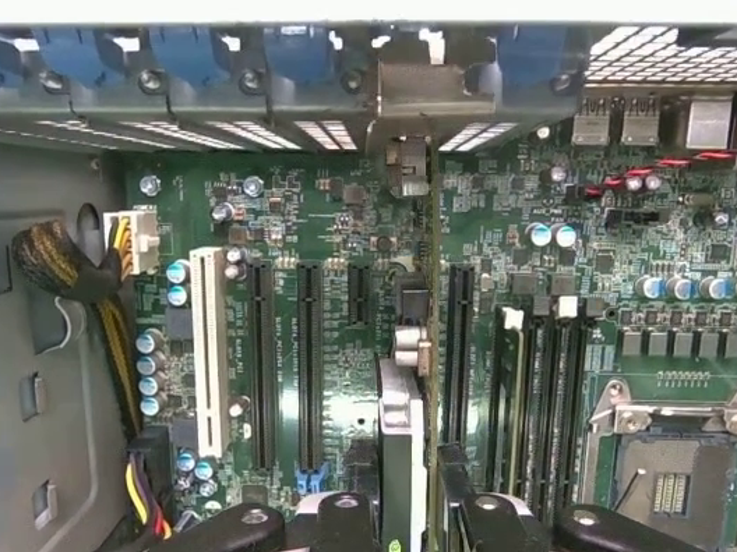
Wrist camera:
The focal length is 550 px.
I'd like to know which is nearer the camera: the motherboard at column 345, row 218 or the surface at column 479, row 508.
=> The surface at column 479, row 508 is nearer the lens.
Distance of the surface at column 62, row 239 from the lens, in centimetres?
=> About 16.2 cm from the camera.
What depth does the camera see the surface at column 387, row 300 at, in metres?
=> Roughly 0.227 m.
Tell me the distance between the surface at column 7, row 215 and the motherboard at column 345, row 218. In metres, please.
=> Roughly 0.115 m.
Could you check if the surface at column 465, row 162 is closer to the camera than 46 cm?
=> Yes.
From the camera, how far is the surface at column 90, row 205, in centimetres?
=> I'd estimate 21.2 cm.
